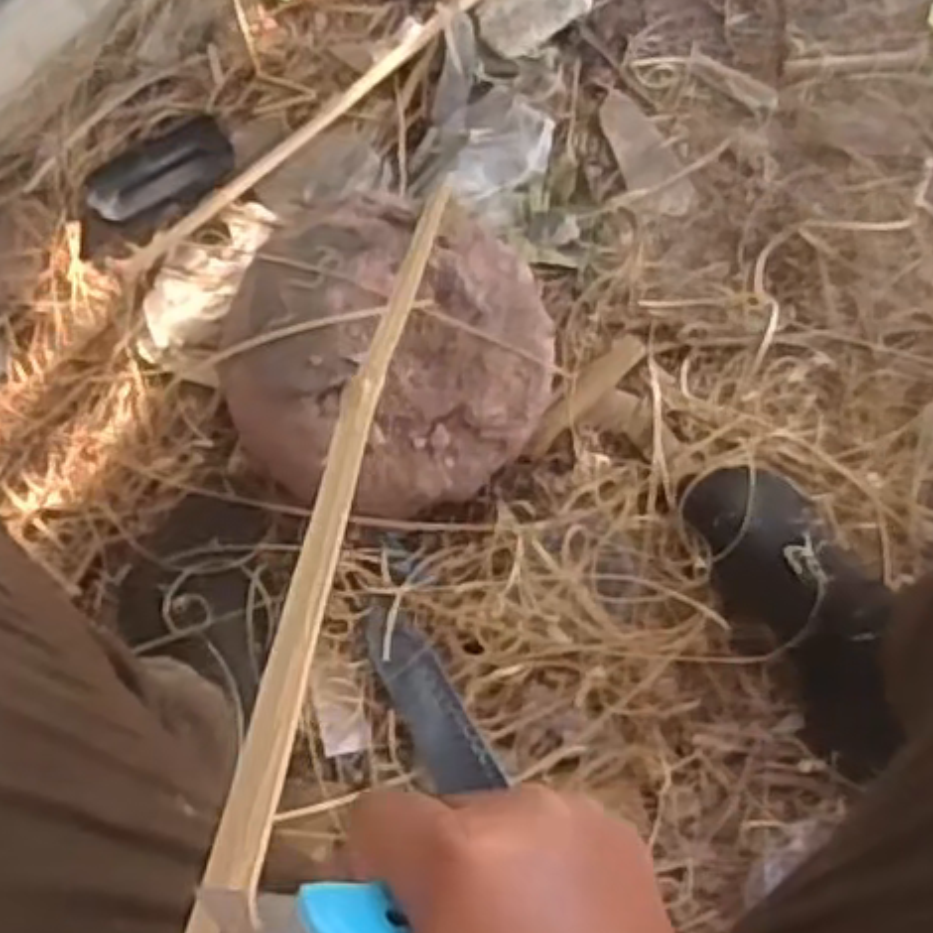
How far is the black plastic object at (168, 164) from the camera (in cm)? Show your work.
Edge pixels: (88, 211), (230, 140)
Real span ≈ 12.4 cm
Span in the image = √((230 − 88)² + (211 − 140)²) = 159 px
Focal length ≈ 1230 px
Distance = focal length × real span / span in the image = 1230 × 12.4 / 159 = 95.9 cm
